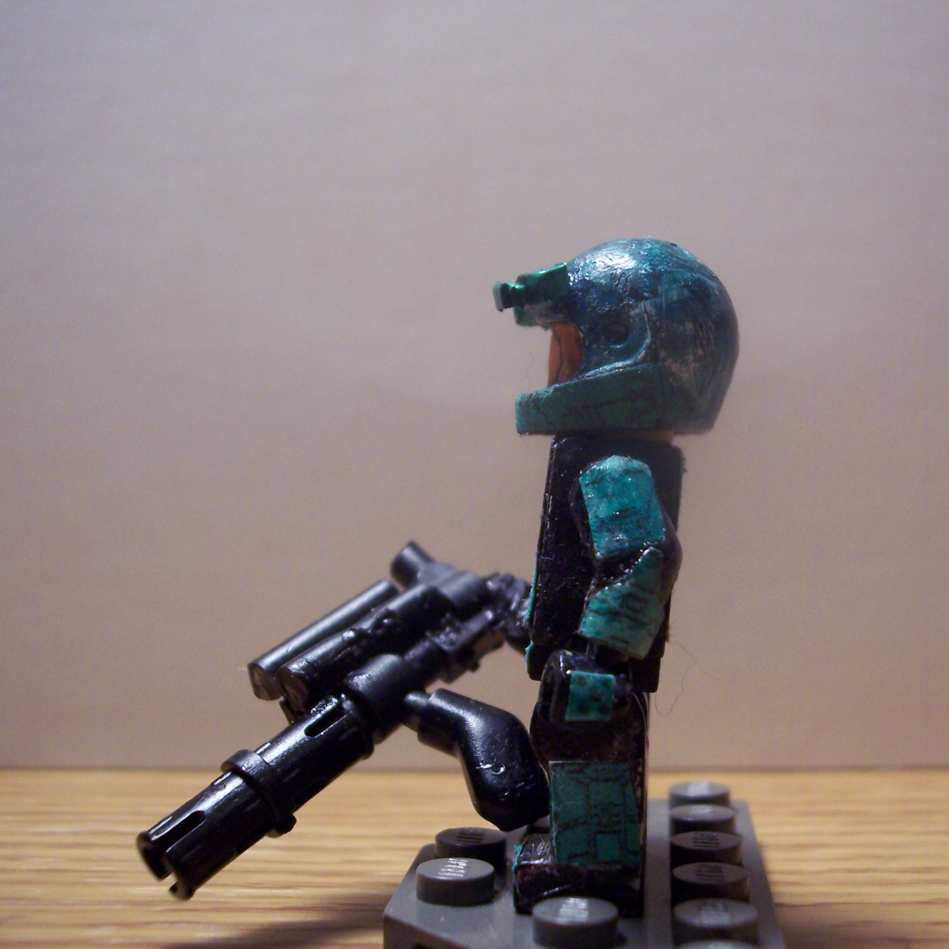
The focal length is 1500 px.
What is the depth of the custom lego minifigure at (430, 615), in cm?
9.9
